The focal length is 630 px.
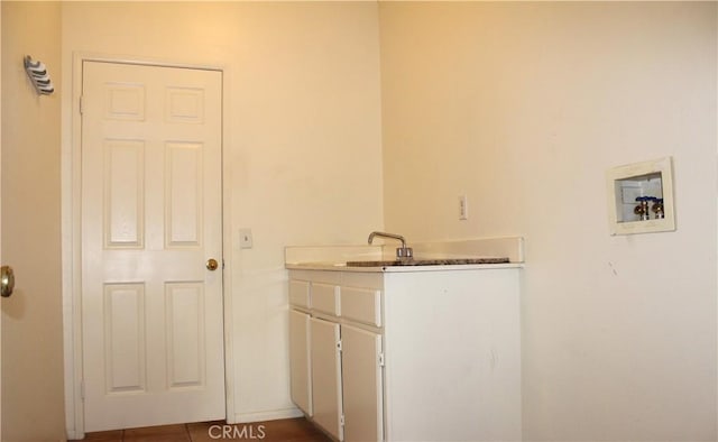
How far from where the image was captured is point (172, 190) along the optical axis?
3.38 meters

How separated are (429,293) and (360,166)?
154cm

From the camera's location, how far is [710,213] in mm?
1623

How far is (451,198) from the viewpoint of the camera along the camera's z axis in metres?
2.94

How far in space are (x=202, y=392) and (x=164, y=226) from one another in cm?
91

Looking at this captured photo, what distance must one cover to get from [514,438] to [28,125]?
2.11m

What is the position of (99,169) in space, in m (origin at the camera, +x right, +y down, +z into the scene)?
(-1.34, -0.26, 3.27)

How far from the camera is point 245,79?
3.54m

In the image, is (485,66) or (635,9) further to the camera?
(485,66)

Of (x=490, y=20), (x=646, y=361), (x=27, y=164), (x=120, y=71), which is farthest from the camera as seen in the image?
(x=120, y=71)

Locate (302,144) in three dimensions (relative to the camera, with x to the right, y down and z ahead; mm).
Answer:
(-324, -439, 3615)

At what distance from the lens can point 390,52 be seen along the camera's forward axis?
3.62 m

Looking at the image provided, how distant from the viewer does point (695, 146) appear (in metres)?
1.67

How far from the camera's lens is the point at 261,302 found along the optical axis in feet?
11.4

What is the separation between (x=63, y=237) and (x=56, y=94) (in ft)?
2.30

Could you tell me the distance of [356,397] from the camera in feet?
8.17

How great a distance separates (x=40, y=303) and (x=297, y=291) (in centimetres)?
126

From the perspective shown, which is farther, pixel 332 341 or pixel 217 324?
pixel 217 324

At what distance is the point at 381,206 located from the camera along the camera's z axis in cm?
374

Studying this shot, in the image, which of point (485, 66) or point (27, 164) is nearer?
point (27, 164)

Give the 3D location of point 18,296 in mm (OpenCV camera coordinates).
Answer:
(-1059, 236, 1970)

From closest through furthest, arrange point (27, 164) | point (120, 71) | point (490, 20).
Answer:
1. point (27, 164)
2. point (490, 20)
3. point (120, 71)

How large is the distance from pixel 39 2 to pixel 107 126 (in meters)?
0.87
